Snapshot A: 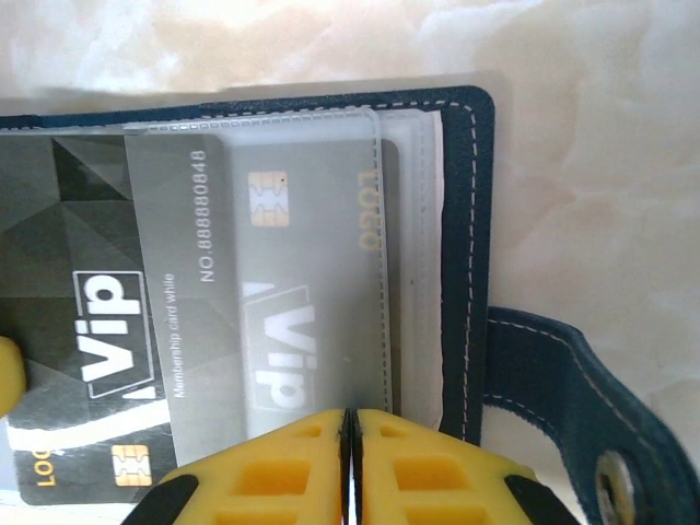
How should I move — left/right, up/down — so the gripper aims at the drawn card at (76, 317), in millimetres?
61 to the left, 21 up
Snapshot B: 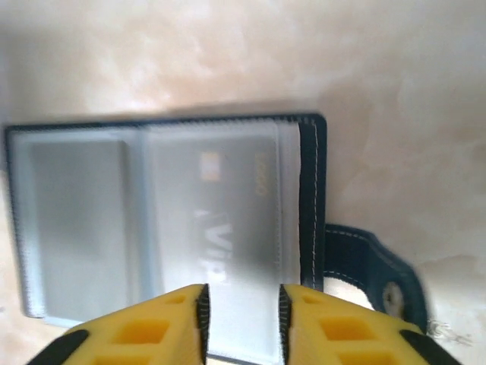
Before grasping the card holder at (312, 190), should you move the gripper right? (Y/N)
Y
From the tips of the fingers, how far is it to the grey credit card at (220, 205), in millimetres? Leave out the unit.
36
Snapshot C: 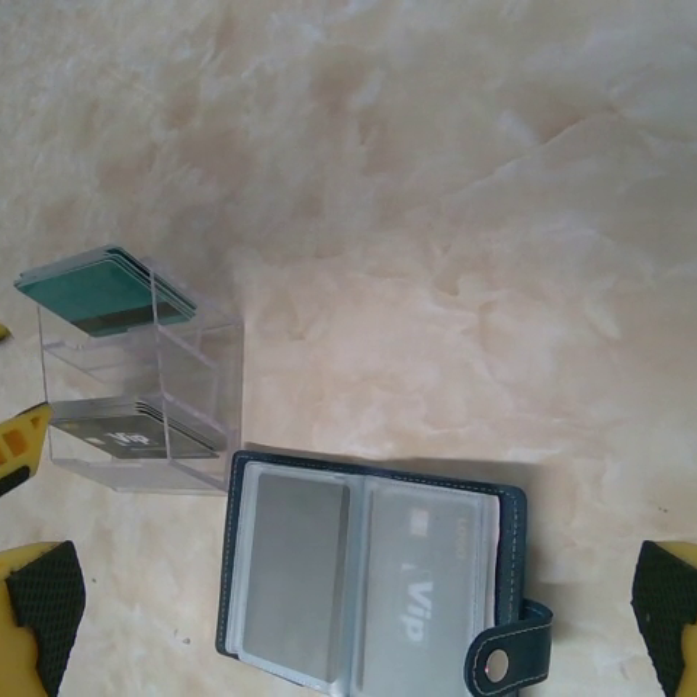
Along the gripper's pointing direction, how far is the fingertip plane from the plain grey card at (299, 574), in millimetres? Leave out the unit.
126
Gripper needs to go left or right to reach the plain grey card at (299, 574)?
left
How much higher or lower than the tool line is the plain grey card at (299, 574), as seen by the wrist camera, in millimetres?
135 down
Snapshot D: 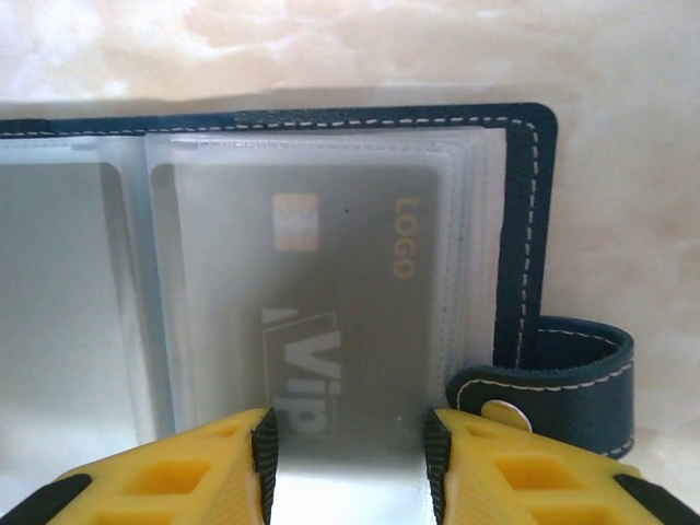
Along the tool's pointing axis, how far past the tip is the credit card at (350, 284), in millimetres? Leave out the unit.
7
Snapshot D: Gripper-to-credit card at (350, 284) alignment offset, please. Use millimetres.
1 to the left, 32 up
